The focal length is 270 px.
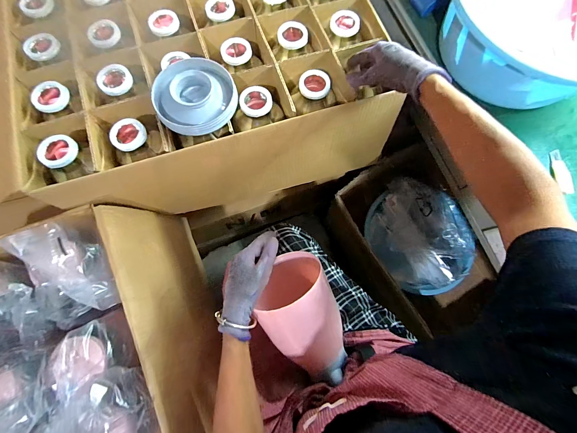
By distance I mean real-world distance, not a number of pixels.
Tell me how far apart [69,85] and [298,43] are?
0.432 meters

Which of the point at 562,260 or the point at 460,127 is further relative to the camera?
the point at 460,127

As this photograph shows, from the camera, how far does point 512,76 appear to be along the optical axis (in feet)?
1.581

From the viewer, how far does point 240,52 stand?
523 millimetres

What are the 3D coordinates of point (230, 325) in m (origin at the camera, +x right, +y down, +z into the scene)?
(-0.082, 0.155, 0.380)

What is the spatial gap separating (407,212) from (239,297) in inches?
25.35

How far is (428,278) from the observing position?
2.788 ft

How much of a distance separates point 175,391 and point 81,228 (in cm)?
33.5

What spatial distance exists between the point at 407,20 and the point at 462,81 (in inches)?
8.09

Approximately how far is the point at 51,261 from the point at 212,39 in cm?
48.9

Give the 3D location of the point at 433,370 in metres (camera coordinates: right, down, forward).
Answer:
(0.146, 0.155, 0.269)

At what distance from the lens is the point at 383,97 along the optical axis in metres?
0.491

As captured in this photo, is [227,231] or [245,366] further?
[227,231]

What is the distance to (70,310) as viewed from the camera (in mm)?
472

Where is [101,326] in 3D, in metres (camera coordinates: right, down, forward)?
(-0.315, 0.185, 0.451)

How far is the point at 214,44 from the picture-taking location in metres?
0.544

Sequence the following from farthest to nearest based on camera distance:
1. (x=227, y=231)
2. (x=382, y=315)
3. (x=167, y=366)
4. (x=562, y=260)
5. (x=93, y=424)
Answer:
(x=227, y=231), (x=382, y=315), (x=167, y=366), (x=93, y=424), (x=562, y=260)

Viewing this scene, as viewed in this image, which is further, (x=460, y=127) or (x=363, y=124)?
(x=363, y=124)

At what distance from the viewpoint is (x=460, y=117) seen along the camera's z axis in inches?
13.67

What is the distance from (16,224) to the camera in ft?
2.530

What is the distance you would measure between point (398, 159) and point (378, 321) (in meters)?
0.482

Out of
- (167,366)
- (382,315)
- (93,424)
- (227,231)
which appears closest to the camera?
(93,424)

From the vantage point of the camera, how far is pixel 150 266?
505 millimetres
